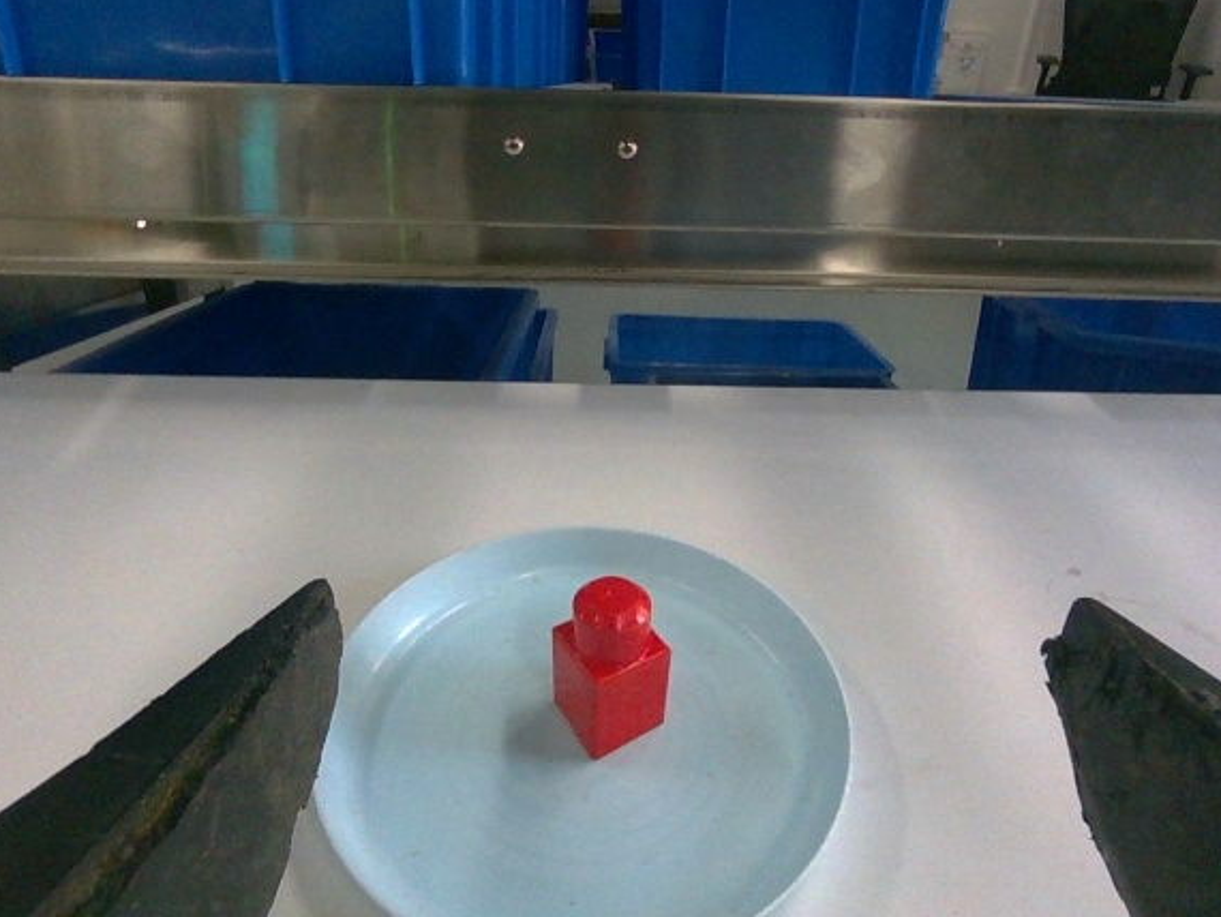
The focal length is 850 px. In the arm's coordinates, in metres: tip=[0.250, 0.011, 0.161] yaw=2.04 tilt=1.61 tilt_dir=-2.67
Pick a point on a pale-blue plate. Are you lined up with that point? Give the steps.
Pale-blue plate: at (457, 748)
Spot straight below the gripper: below the picture
Gap right in the picture: about -0.064 m
Gap up in the picture: about 0.126 m
Picture right, in the arm's axes = (cos(yaw), sin(yaw)) = (cos(2.04), sin(2.04)) = (-0.452, 0.892)
Picture up, in the arm's axes = (-sin(yaw), cos(yaw)) = (-0.892, -0.452)
Move = gap right * picture right + gap up * picture up = -0.064 * (-0.452, 0.892) + 0.126 * (-0.892, -0.452) = (-0.083, -0.114) m
Goal = tip + move = (0.250, 0.011) + (-0.083, -0.114) = (0.167, -0.103) m
Length of the move = sqrt((-0.083)^2 + (-0.114)^2) = 0.141 m
Lined up (within 0.02 m)? 0.141 >= 0.02, so no
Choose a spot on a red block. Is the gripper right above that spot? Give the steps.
Red block: at (609, 667)
Spot straight below the gripper: below the picture
Gap right in the picture: about -0.012 m
Gap up in the picture: about 0.131 m
Picture right, in the arm's axes = (cos(yaw), sin(yaw)) = (cos(2.04), sin(2.04)) = (-0.452, 0.892)
Picture up, in the arm's axes = (-sin(yaw), cos(yaw)) = (-0.892, -0.452)
Move = gap right * picture right + gap up * picture up = -0.012 * (-0.452, 0.892) + 0.131 * (-0.892, -0.452) = (-0.111, -0.070) m
Goal = tip + move = (0.250, 0.011) + (-0.111, -0.070) = (0.139, -0.059) m
Length of the move = sqrt((-0.111)^2 + (-0.070)^2) = 0.131 m
Lined up (within 0.02 m)? 0.131 >= 0.02, so no
